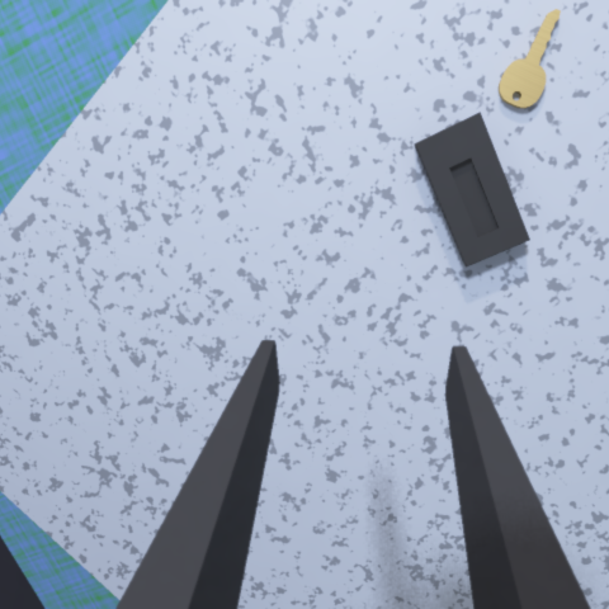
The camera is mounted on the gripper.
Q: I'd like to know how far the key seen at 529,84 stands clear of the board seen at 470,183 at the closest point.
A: 0.5 inches
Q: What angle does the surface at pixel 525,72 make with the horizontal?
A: 0°
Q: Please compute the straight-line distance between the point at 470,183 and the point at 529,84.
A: 2.0 inches
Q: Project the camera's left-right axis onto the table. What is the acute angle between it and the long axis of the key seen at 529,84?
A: 68°
